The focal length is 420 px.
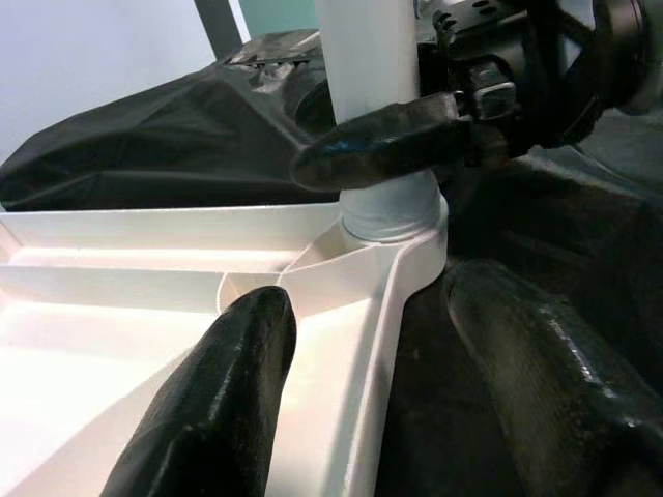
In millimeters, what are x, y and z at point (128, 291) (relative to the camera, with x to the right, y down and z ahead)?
(-124, 26, 250)

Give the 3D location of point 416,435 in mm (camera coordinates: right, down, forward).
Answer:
(30, 71, 158)

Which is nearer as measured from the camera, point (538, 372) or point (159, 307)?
point (538, 372)

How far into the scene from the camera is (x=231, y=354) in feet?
0.222

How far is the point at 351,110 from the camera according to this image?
0.167 m

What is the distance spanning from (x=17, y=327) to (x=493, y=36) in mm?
327

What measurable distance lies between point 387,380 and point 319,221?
9.5cm

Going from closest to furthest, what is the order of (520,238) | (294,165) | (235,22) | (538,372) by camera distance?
(538,372), (294,165), (520,238), (235,22)

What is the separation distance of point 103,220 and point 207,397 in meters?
0.260

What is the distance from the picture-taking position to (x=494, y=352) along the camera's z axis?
3.17 inches

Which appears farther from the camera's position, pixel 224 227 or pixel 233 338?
pixel 224 227

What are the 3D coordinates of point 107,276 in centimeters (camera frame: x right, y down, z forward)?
(-13.5, 1.7, 24.7)

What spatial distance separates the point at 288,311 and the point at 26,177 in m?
0.419

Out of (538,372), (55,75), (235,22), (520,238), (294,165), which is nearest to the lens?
(538,372)

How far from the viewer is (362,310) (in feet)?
0.653

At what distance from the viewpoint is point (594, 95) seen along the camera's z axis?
0.142 metres

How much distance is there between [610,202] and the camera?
0.230 m

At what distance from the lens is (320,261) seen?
20.8 cm

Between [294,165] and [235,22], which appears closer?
[294,165]

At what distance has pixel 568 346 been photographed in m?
0.063

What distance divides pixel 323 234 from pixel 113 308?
152mm

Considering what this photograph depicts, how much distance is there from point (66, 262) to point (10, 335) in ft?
0.191

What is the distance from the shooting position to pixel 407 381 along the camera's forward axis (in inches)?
7.07
